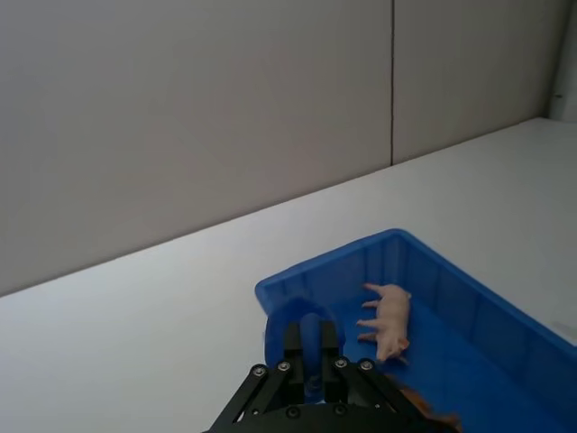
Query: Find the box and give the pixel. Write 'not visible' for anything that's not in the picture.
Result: (334, 257)
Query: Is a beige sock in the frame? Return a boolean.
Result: false
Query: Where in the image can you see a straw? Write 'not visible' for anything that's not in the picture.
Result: not visible
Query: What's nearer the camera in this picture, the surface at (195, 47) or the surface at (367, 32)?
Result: the surface at (195, 47)
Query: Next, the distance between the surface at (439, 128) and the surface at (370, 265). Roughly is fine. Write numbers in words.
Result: four hundred fifty millimetres
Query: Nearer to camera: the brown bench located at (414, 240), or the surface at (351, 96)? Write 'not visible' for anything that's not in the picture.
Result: not visible
